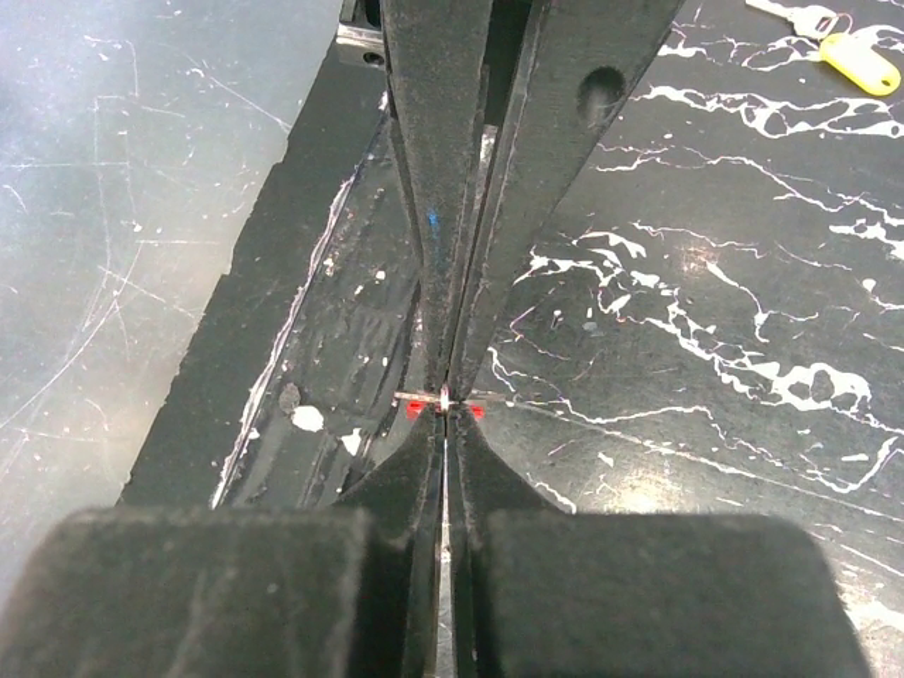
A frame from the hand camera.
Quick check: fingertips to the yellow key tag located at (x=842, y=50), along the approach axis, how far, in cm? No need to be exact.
26 centimeters

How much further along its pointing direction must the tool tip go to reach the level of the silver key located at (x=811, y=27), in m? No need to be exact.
0.28 meters

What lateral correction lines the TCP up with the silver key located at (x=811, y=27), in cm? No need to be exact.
right: 22 centimeters

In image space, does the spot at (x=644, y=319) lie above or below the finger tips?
above

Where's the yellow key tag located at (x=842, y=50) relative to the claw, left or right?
right

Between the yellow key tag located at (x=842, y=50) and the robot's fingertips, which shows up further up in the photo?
the yellow key tag located at (x=842, y=50)

